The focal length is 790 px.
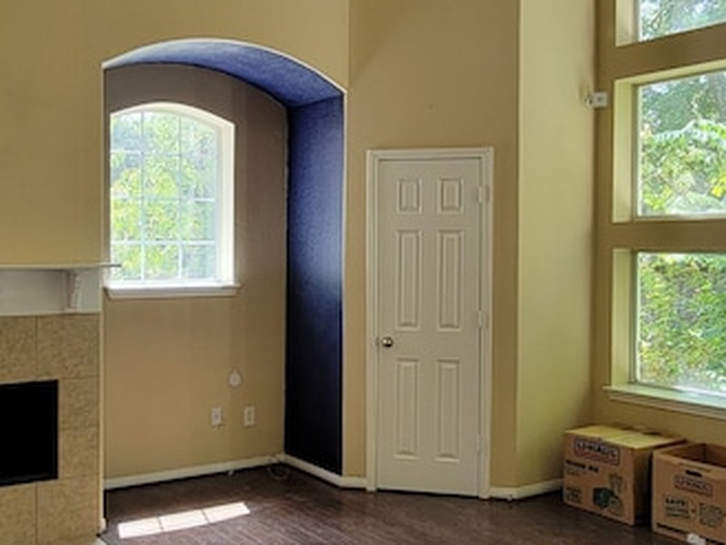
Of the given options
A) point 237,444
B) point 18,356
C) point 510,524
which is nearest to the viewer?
point 18,356

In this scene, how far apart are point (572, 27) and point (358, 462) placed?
2989mm

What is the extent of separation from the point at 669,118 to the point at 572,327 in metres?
1.39

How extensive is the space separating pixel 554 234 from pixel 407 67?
4.48ft

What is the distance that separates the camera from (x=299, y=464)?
5.45 m

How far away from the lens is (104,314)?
478cm

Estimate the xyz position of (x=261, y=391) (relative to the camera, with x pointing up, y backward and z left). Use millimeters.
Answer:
(-828, -5498, 718)

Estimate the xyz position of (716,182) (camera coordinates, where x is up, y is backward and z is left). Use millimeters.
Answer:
(519, -4855, -1973)

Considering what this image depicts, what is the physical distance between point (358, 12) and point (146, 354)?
2541 mm

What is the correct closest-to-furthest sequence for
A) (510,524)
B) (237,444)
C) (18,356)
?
(18,356) → (510,524) → (237,444)

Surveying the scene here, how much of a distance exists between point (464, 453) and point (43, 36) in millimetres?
3377

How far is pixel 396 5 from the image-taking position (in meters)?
4.95

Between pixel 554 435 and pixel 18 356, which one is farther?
pixel 554 435

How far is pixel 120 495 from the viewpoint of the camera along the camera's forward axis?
15.5 feet

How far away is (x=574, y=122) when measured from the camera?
515 centimetres

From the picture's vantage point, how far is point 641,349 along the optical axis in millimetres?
5279

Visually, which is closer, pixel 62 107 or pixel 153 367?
pixel 62 107

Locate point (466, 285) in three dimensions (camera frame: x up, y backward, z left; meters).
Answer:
(-0.08, -4.91, -0.60)

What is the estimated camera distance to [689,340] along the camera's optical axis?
16.5 feet

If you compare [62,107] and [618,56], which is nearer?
[62,107]

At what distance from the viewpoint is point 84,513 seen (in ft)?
13.3

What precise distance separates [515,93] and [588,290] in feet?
4.48

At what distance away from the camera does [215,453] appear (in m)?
5.27
